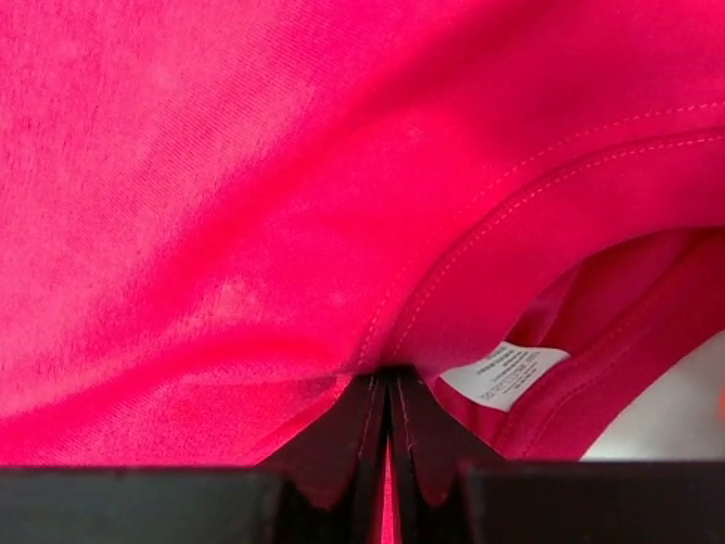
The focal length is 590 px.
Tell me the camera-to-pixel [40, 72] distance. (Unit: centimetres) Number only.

12.6

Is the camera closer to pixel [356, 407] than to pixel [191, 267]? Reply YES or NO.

YES.

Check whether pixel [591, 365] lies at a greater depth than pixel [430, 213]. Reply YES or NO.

YES.

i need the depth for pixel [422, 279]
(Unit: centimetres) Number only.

13.4

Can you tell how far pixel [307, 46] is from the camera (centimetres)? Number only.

11.9

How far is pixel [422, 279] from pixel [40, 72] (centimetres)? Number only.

9.2

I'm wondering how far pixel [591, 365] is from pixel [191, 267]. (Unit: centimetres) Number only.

10.8

